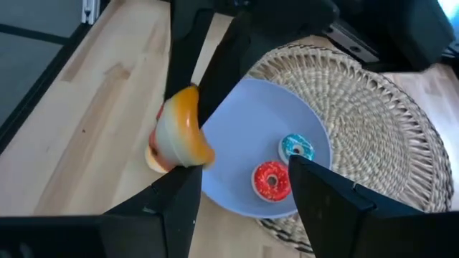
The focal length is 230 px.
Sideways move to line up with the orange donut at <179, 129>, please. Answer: About 2.9 centimetres to the left, I think.
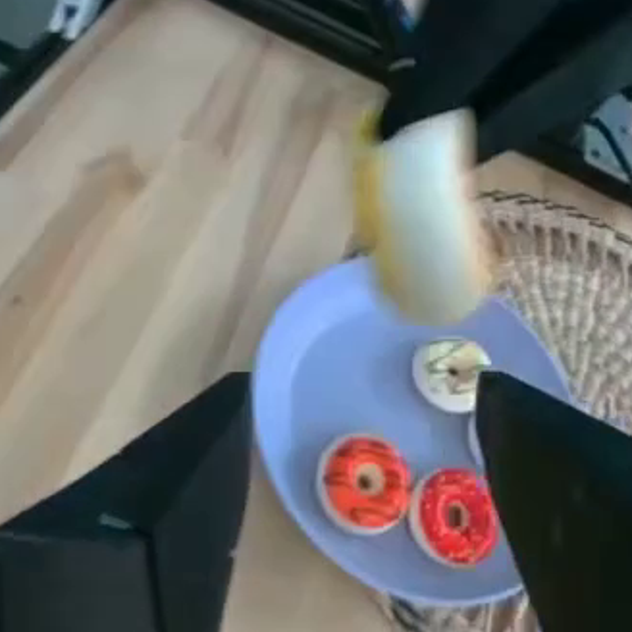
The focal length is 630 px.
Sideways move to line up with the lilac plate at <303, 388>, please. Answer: About 2.0 centimetres to the left, I think.
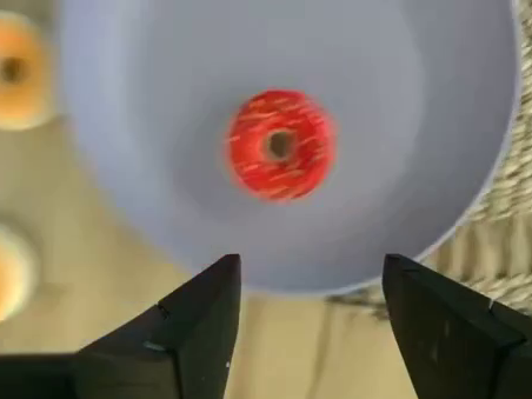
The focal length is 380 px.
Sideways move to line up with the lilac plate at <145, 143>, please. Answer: About 7.4 centimetres to the left, I think.
